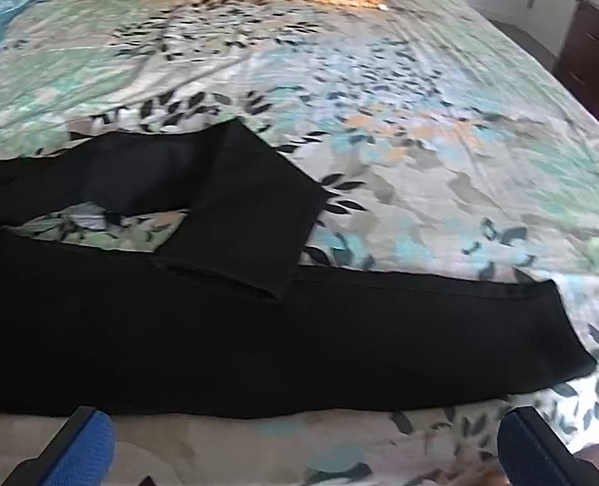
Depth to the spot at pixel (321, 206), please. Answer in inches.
19.5 in

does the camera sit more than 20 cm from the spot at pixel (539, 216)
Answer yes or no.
Yes

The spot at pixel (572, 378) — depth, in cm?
35.1 cm

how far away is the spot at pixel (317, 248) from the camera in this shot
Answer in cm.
47.2 cm

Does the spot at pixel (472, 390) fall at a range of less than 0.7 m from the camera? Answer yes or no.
Yes

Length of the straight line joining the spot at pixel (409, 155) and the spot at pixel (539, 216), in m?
0.199 m

